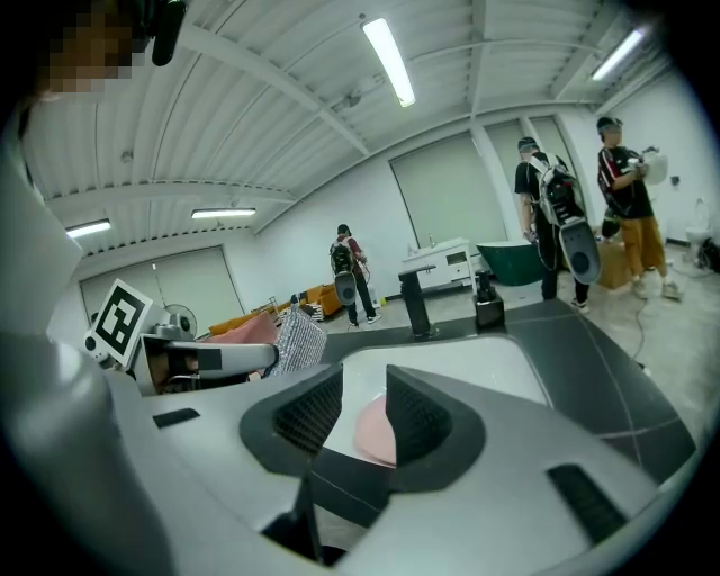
<question>What margin of depth does the surface at (381, 271) have over the surface at (324, 141) in feet? A rough figure will do. Tell me briefly.</question>
<answer>The gap is 4 ft.</answer>
<question>Guess how far the surface at (266, 263) is from the lens. Give it in feet. A rough figure will do. Tell me briefly.</question>
<answer>Roughly 14 ft.</answer>
<question>Please report the distance between the lens and the surface at (339, 217). Give it in feet. A rough figure will do. Tell me briefly.</question>
<answer>Estimated at 11 ft.</answer>
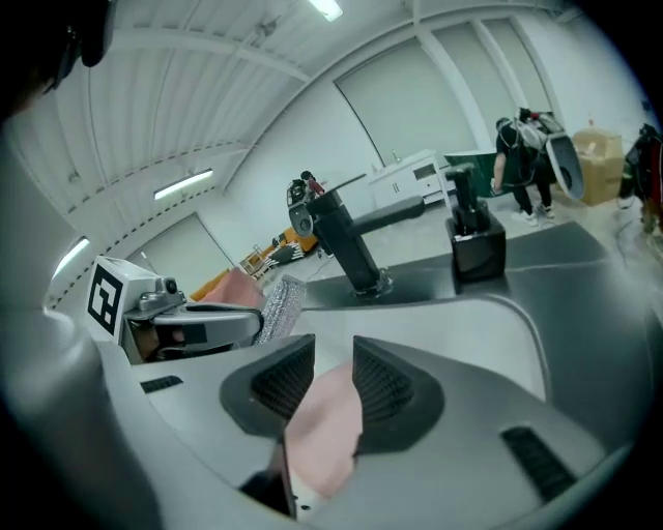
<question>What margin of depth does the surface at (255, 221) have over the surface at (363, 128) in feet? A rough figure will do. Tell me briefly.</question>
<answer>The gap is 6 ft.</answer>
<question>Guess how far the surface at (349, 200) is from the lens. Give it in feet. A rough figure will do. Tell me briefly.</question>
<answer>Roughly 9 ft.</answer>
<question>Please report the distance between the lens and the surface at (227, 176). Give it in feet. A rough figure will do. Tell me briefly.</question>
<answer>Estimated at 11 ft.</answer>
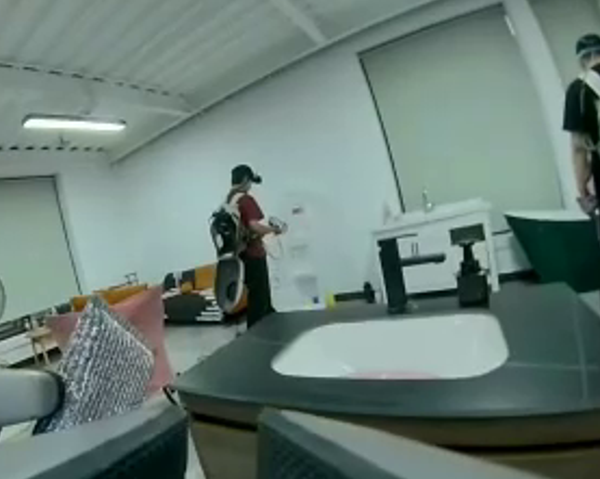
<question>What margin of depth does the surface at (406, 53) have over the surface at (497, 373) in feet? A rough figure will do. Tell me briefly.</question>
<answer>The gap is 9 ft.</answer>
<question>Guess how far the surface at (412, 68) is from the lens. Give it in feet. A rough figure will do. Tell me briefly.</question>
<answer>Roughly 10 ft.</answer>
<question>Please report the distance between the lens and the surface at (237, 107). Give it in feet. A rough figure will do. Tell me briefly.</question>
<answer>Estimated at 13 ft.</answer>
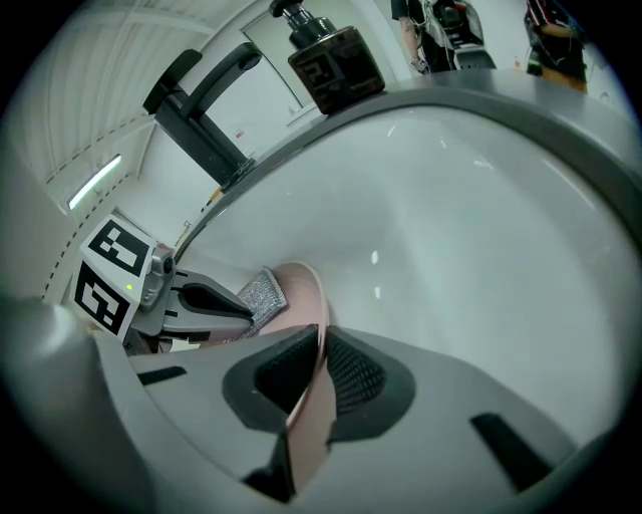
<question>What margin of depth does the surface at (272, 116) have over the surface at (367, 353) in feet? A rough figure will do. Tell me briefly.</question>
<answer>The gap is 6 ft.</answer>
